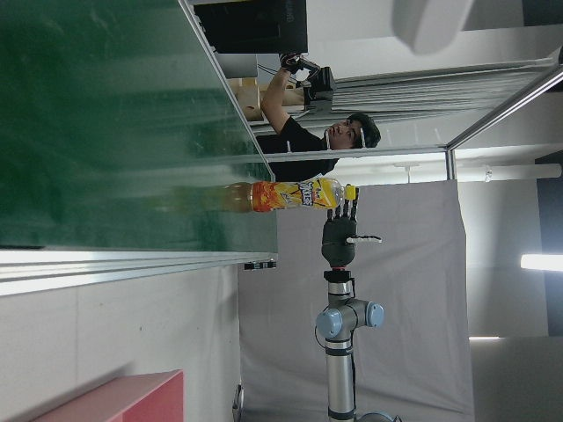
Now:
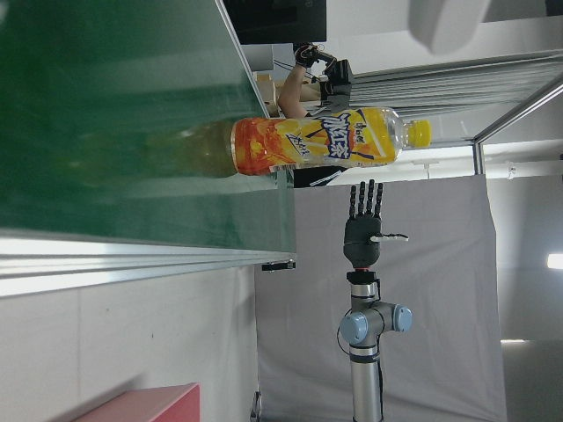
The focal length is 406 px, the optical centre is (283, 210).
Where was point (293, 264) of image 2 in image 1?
[274, 263]
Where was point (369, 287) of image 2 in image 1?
[344, 285]
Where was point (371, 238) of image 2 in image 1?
[347, 239]
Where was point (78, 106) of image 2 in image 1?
[99, 155]
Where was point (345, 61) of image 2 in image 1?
[327, 69]
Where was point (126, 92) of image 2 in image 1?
[129, 137]
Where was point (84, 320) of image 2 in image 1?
[82, 313]
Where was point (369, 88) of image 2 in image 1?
[351, 92]
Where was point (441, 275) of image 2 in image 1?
[414, 274]
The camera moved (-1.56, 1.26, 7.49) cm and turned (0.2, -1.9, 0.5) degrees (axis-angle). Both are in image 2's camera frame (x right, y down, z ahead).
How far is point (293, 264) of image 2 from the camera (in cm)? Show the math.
In image 1: (274, 263)
Lens distortion: small
Corrected for the turn = (274, 263) rotated by (-0.2, 1.9, -0.5) degrees = (288, 264)
Shift in x = 288 - 293 = -5 px, too small to triangulate
Depth by eye ≈ 136.8 cm
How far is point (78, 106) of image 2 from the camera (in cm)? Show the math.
In image 1: (99, 155)
Lens distortion: small
Corrected for the turn = (99, 155) rotated by (-0.2, 1.9, -0.5) degrees = (115, 159)
Shift in y = 159 - 106 = 53 px
Pixels from centre = 159 - 210 = -51 px
Depth = (focal length * move down - pixels from centre * move ahead) / shift = (406 * 1.26 - (-51) * 7.49) / 53 = (511.56 - (-381.99)) / 53 = 893.55 / 53 = 16.9 cm
